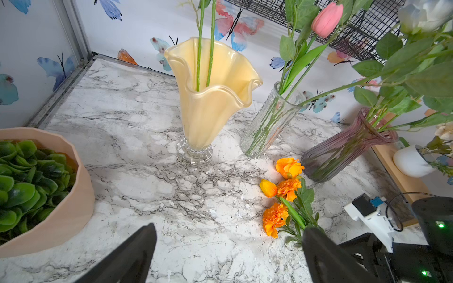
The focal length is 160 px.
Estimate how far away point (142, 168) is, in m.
0.341
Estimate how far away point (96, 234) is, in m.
0.262
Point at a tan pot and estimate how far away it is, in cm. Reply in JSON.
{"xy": [68, 218], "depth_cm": 20.2}
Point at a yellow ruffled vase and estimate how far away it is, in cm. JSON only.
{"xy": [210, 105], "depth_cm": 22.4}
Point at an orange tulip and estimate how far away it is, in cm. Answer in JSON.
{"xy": [288, 167], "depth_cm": 42.8}
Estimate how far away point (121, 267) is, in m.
0.070
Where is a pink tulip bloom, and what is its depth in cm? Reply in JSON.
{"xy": [326, 21], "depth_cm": 25.8}
